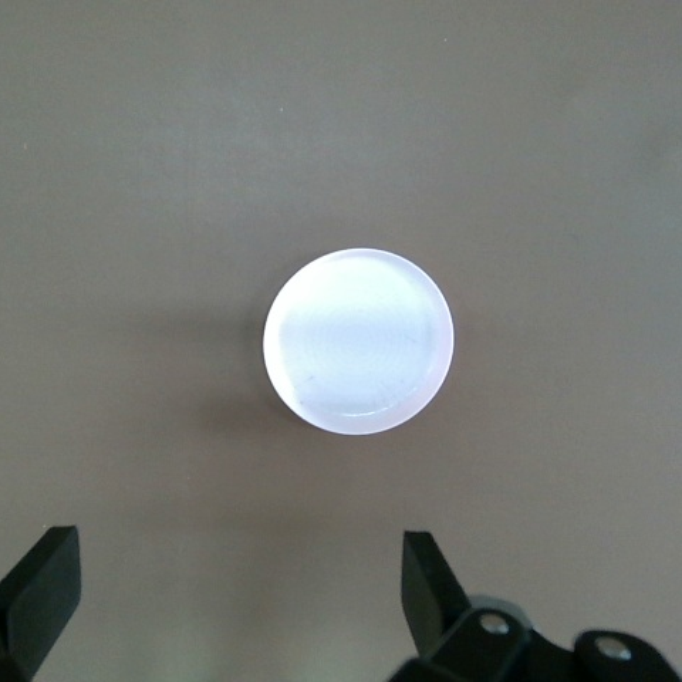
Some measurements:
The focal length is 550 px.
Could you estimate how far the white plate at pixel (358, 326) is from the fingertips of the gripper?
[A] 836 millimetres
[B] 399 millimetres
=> B
